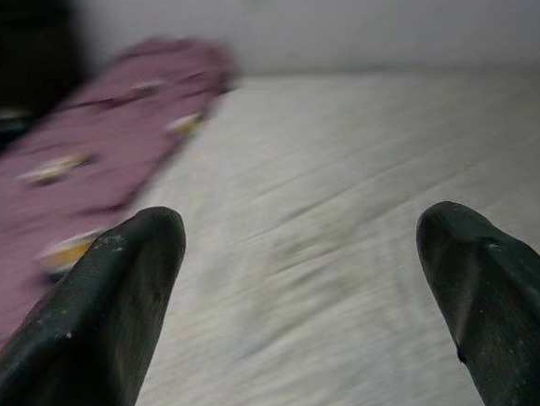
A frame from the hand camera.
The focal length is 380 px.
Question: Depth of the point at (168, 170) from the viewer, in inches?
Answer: Somewhere near 32.7in.

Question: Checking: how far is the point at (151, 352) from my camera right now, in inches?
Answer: 3.3in from the camera.

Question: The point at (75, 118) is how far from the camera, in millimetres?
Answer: Roughly 1028mm.

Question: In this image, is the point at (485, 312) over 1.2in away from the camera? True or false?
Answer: true

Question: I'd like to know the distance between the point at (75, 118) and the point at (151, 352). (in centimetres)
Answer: Just about 109.5cm.

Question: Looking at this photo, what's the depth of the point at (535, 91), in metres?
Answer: I'd say 1.012m.

